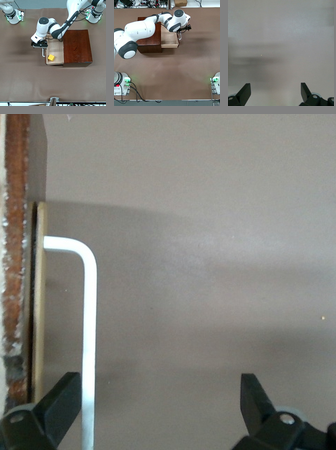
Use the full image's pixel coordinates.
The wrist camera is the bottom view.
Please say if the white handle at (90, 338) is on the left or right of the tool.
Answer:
left
